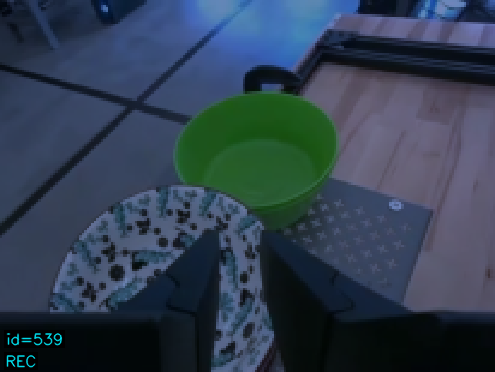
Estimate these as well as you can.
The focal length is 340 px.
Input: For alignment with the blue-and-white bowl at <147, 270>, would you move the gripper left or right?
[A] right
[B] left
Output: B
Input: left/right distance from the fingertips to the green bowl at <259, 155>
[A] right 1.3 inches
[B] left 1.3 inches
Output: A
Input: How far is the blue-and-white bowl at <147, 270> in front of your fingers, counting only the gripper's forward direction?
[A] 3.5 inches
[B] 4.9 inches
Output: A
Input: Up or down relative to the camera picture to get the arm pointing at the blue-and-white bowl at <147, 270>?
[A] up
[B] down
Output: B
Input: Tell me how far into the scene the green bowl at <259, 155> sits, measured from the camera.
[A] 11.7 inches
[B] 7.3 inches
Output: A
